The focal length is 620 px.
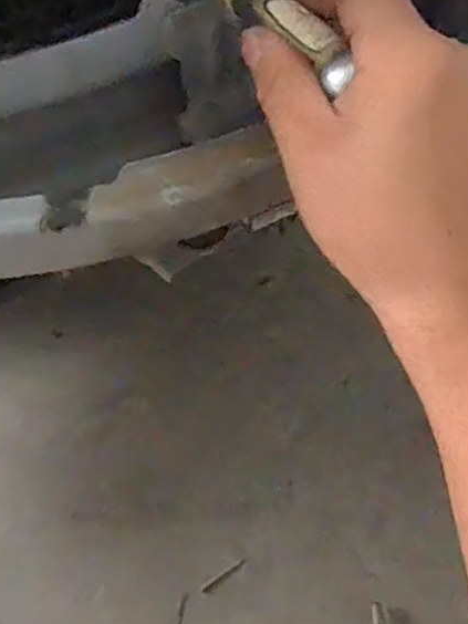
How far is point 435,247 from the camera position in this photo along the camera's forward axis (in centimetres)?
19.1

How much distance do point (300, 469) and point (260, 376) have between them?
0.115 m

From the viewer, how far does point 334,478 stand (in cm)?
68.2

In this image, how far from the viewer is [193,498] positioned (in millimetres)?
702

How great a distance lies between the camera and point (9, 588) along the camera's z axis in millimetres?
655

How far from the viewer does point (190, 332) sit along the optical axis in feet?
2.554

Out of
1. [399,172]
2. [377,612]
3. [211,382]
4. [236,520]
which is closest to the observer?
[399,172]

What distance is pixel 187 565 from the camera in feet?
2.194

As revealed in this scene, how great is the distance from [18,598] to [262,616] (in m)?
0.239

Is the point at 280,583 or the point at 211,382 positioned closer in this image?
the point at 280,583

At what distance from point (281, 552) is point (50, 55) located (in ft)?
1.771

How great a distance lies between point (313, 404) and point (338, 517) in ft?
0.404

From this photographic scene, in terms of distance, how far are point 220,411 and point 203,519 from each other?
11.9 centimetres

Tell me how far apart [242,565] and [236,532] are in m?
0.033

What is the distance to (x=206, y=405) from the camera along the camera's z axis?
2.457 feet

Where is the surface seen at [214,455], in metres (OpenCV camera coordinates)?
(-0.021, 0.158, 0.723)

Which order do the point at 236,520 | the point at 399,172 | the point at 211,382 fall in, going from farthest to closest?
the point at 211,382 > the point at 236,520 > the point at 399,172

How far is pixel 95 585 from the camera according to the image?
662mm

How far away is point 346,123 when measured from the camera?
19.7cm

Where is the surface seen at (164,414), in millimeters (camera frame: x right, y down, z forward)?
(-79, 116, 745)

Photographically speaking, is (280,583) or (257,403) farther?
(257,403)

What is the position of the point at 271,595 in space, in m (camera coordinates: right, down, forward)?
(0.039, 0.274, 0.643)
